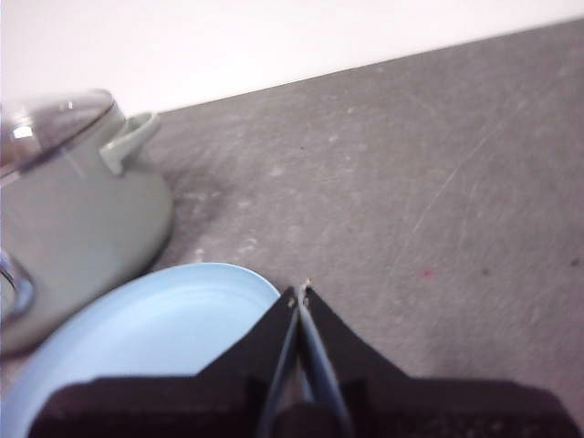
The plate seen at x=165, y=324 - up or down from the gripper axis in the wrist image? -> down
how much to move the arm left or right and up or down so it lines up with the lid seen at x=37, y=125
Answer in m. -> 0.268 metres to the left and 0.007 metres up
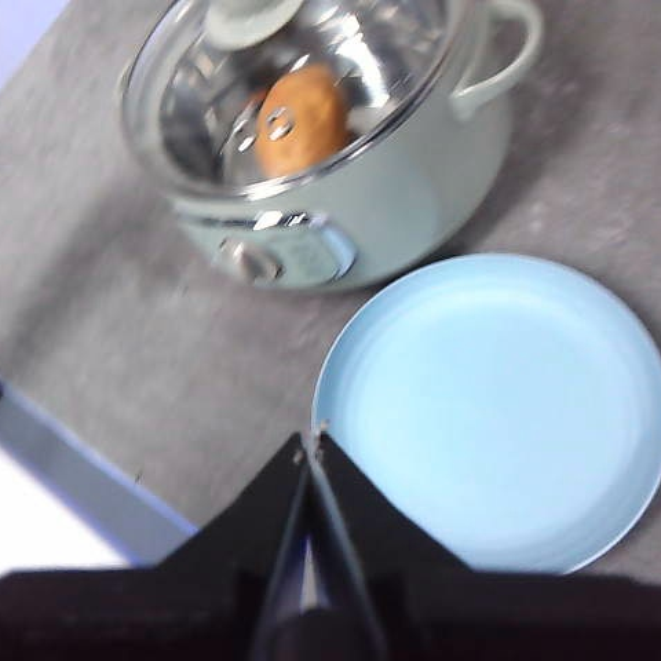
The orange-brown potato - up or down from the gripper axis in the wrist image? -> up
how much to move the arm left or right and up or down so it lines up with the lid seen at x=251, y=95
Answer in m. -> 0.045 metres to the left and 0.066 metres up
